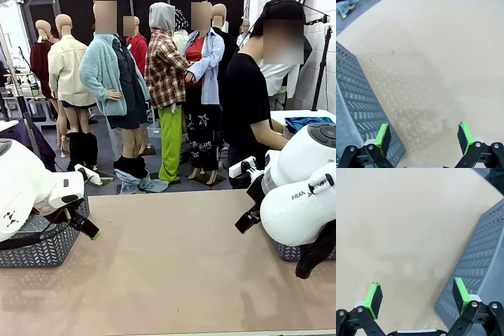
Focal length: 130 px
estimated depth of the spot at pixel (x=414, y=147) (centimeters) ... 23.9
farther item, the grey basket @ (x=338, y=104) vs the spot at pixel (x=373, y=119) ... grey basket @ (x=338, y=104)
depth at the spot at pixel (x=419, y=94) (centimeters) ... 25.6
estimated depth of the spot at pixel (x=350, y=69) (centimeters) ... 21.8
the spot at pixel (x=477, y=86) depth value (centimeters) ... 24.0
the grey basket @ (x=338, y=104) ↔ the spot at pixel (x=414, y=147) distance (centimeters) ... 21.3
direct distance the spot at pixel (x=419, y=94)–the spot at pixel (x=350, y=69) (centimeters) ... 14.6
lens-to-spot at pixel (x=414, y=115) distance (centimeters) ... 25.0
